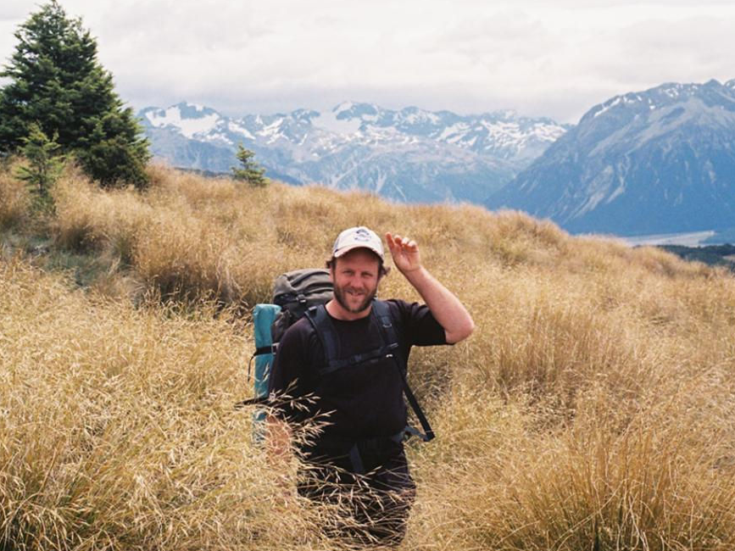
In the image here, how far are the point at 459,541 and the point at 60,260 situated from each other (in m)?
6.68

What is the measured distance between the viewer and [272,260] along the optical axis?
7.72m

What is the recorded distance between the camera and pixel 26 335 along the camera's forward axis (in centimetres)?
358

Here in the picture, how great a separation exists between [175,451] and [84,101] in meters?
13.7

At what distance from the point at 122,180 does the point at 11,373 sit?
1074 cm

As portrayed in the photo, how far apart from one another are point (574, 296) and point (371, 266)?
422cm

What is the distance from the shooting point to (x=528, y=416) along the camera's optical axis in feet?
13.6

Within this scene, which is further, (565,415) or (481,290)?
(481,290)

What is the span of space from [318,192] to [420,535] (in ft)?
43.0

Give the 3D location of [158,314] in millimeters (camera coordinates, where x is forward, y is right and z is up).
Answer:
(5319, -1776, -336)

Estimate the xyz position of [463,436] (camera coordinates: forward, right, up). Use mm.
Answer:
(4200, 649, -1088)

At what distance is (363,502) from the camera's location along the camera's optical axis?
3.26 meters

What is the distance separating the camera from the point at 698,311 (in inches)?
339

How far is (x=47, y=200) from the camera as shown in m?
9.06

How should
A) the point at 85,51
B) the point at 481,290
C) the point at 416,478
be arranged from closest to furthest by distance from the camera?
the point at 416,478
the point at 481,290
the point at 85,51

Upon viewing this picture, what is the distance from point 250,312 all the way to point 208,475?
14.1 feet

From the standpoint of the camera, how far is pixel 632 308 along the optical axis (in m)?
8.35

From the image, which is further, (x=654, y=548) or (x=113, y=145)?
(x=113, y=145)

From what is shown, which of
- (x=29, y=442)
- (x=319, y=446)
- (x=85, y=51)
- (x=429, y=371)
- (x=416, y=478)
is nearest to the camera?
(x=29, y=442)

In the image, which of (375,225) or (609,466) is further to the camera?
(375,225)

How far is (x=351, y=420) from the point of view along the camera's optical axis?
132 inches

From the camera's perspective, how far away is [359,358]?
11.1ft

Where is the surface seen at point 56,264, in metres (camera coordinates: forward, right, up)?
(7.53, -3.74, 0.14)
